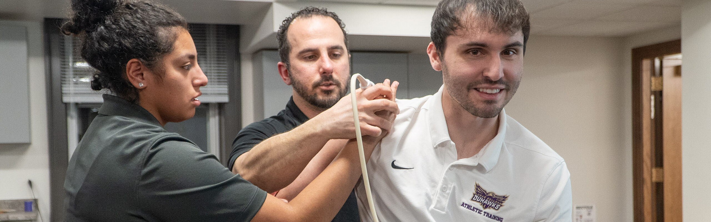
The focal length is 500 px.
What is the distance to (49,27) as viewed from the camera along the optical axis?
11.7 feet

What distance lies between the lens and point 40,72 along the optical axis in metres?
3.64

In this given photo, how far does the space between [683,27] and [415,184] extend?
9.74ft

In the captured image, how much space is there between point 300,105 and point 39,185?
9.96ft

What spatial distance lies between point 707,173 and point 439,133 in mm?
2795

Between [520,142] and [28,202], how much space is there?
3.65m

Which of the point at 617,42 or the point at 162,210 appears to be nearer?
the point at 162,210

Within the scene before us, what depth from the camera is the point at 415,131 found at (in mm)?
1243

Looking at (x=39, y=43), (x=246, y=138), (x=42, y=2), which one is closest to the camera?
(x=246, y=138)

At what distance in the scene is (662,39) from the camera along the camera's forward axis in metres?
4.38

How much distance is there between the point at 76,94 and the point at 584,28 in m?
4.14

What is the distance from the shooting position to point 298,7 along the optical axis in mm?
3113

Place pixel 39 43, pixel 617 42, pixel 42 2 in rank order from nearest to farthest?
pixel 42 2 → pixel 39 43 → pixel 617 42

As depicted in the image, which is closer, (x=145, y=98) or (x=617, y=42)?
(x=145, y=98)

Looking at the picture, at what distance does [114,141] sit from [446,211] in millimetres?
716

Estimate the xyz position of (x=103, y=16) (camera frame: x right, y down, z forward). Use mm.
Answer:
(-550, -207, 1104)

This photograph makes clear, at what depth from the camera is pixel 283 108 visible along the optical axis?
3803 mm

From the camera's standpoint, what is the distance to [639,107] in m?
4.68

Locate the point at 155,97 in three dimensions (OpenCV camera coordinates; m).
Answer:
(-0.44, -0.03, 1.12)

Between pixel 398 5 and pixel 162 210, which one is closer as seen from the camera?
pixel 162 210

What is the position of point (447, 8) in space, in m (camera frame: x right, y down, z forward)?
(0.21, -0.23, 1.14)

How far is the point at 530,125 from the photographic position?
4.74 metres

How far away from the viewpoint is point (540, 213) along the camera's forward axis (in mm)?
1151
